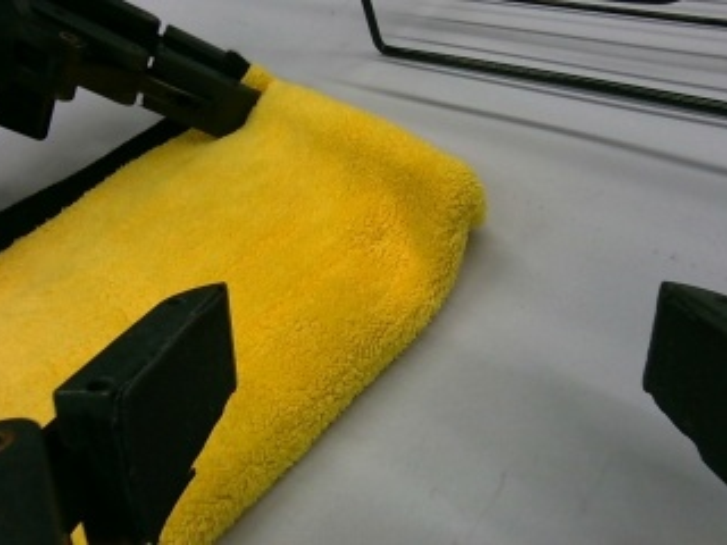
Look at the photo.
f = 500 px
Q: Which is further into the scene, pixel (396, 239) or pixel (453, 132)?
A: pixel (453, 132)
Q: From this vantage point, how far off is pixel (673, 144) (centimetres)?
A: approx. 15.9 cm
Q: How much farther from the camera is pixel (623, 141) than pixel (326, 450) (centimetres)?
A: approx. 3.2 cm
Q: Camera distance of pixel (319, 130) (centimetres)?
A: approx. 17.6 cm
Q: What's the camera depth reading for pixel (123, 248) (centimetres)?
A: approx. 17.6 cm
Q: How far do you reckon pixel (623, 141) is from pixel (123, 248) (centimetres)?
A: approx. 17.7 cm
